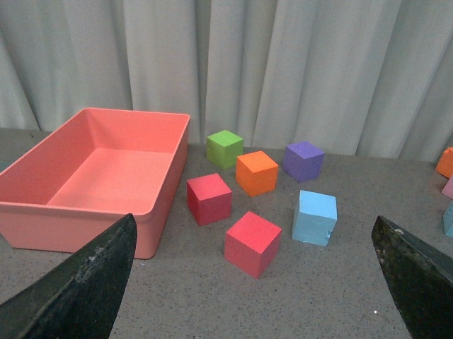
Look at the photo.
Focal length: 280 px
What's the approach-axis offset to the block near (x=252, y=240) from the fingertips? Give it in meters.
Answer: 0.214
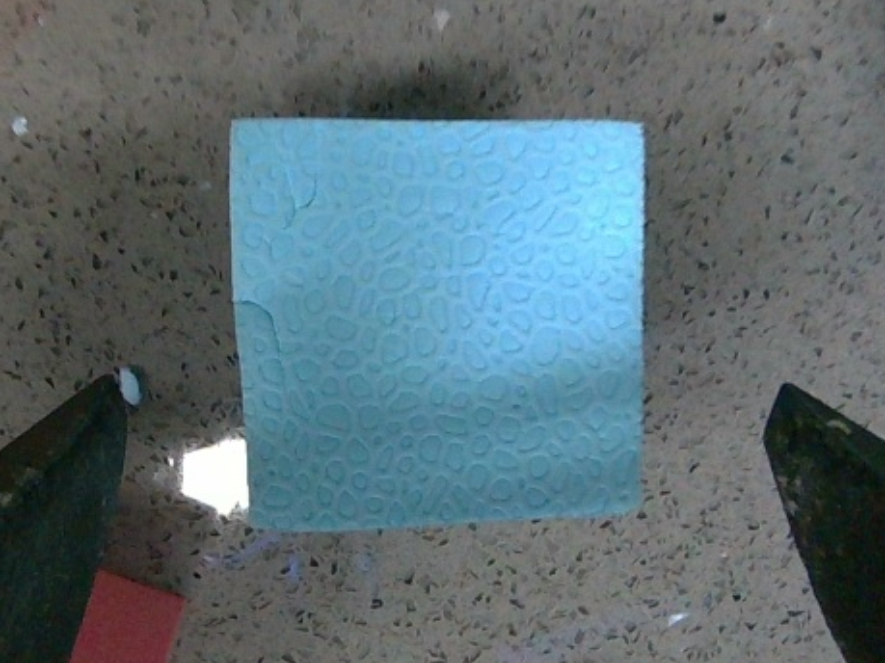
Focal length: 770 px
What's the approach-axis offset to the block near (x=436, y=276) from the fingertips? Give it in meters.
Answer: 0.013
